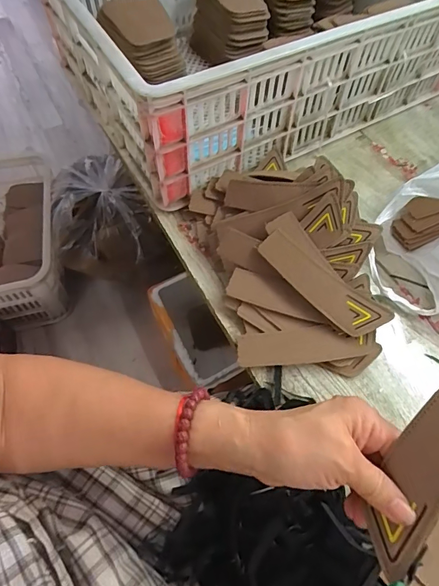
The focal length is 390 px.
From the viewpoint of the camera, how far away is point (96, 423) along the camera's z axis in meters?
0.284

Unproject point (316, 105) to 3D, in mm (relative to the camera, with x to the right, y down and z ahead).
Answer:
(138, -269, 531)

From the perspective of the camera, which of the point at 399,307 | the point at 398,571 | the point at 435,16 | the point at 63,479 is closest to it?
the point at 398,571

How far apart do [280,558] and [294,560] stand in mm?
11

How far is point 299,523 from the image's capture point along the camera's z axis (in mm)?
359

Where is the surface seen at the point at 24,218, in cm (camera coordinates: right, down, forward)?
(-54.9, -21.5, 112.3)

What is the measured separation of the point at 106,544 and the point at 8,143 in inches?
63.04

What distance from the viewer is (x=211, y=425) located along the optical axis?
277 millimetres

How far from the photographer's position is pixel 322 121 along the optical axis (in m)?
0.566

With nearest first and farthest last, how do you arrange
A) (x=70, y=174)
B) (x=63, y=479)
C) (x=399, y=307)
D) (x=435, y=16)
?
(x=63, y=479), (x=399, y=307), (x=435, y=16), (x=70, y=174)

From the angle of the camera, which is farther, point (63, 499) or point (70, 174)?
point (70, 174)

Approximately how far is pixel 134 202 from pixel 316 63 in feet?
1.982

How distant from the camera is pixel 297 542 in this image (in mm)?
346

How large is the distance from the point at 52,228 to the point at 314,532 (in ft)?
2.708

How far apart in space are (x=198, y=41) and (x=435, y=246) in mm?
564

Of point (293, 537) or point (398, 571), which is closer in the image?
point (398, 571)

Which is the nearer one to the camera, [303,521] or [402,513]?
[402,513]

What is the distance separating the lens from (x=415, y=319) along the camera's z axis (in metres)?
0.460

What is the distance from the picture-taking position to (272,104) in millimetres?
478

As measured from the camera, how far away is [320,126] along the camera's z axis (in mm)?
574

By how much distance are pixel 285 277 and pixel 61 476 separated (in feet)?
0.943

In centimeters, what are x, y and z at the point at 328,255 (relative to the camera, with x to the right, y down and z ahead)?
(12.5, -4.4, 44.1)

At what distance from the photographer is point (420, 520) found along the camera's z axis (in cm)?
25.3
